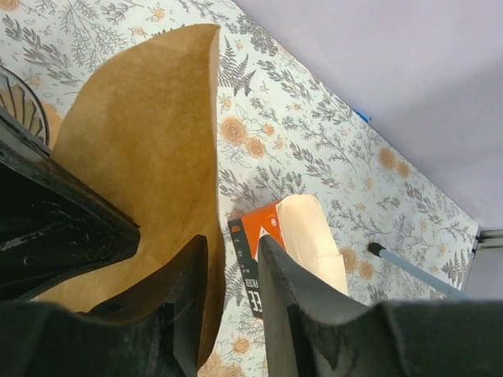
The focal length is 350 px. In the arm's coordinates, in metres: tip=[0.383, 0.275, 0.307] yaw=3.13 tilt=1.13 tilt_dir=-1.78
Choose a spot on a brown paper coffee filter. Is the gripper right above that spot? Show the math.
Brown paper coffee filter: at (136, 144)
Spot straight below the gripper: (138, 263)
Offset right in the image ≈ -0.044 m
Offset up in the image ≈ 0.028 m
Image right, in the arm's axes = (cos(yaw), sin(yaw)) = (cos(3.13), sin(3.13)) = (-1.000, 0.012)
Image up, in the arm's axes = (-sin(yaw), cos(yaw)) = (-0.012, -1.000)
Move = offset right * image right + offset up * image up = -0.044 * (-1.000, 0.012) + 0.028 * (-0.012, -1.000) = (0.044, -0.029) m
Target = tip + move = (0.383, 0.275) + (0.044, -0.029) = (0.427, 0.246) m
Distance to move = sqrt(0.044^2 + (-0.029)^2) = 0.053 m
Lined up (within 0.02 m)? 0.053 >= 0.02, so no
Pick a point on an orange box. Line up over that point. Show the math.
Orange box: at (258, 223)
Spot straight below the gripper: (138, 263)
Offset right in the image ≈ 0.121 m
Offset up in the image ≈ 0.043 m
Image right, in the arm's axes = (cos(yaw), sin(yaw)) = (cos(3.13), sin(3.13)) = (-1.000, 0.012)
Image up, in the arm's axes = (-sin(yaw), cos(yaw)) = (-0.012, -1.000)
Move = offset right * image right + offset up * image up = 0.121 * (-1.000, 0.012) + 0.043 * (-0.012, -1.000) = (-0.122, -0.042) m
Target = tip + move = (0.383, 0.275) + (-0.122, -0.042) = (0.261, 0.233) m
Distance to move = sqrt((-0.122)^2 + (-0.042)^2) = 0.129 m
Lined up already (within 0.02 m)? 0.129 >= 0.02, so no
